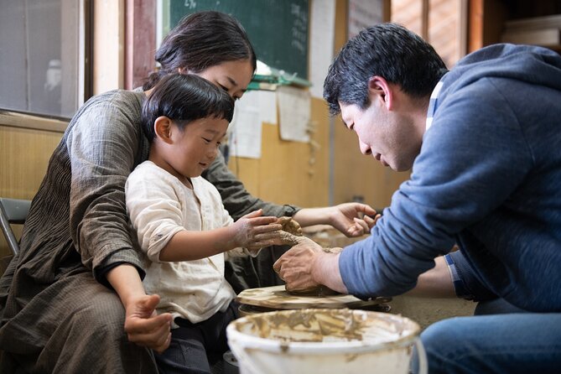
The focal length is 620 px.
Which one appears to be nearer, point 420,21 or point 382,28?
point 382,28

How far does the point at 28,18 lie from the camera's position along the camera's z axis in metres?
2.76

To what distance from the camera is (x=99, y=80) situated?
118 inches

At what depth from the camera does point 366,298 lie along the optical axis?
170 centimetres

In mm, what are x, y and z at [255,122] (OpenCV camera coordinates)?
(-161, -417, 4004)

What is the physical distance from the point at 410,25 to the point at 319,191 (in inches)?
113

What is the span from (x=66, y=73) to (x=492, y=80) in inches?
84.2

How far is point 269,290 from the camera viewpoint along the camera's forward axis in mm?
1945

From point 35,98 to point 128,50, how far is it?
0.50 meters

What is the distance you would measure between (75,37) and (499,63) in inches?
84.6

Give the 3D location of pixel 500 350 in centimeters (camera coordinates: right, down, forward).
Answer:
(49, 36, 138)

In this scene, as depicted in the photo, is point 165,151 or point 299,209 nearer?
point 165,151

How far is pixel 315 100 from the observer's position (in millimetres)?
4719

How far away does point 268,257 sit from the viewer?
95.0 inches

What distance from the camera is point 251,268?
2385 mm

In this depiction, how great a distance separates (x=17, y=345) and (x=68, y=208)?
1.49 feet

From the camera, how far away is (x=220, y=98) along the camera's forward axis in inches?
79.6

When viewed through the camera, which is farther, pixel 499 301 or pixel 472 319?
pixel 499 301

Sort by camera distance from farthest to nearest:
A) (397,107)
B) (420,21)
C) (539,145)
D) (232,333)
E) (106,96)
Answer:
(420,21)
(106,96)
(397,107)
(539,145)
(232,333)

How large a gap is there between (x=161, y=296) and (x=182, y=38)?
1003mm

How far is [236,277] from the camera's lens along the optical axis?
232 centimetres

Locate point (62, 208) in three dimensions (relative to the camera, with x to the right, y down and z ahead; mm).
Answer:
(-703, 69, 2012)

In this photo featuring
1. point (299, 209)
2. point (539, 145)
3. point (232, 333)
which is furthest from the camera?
point (299, 209)
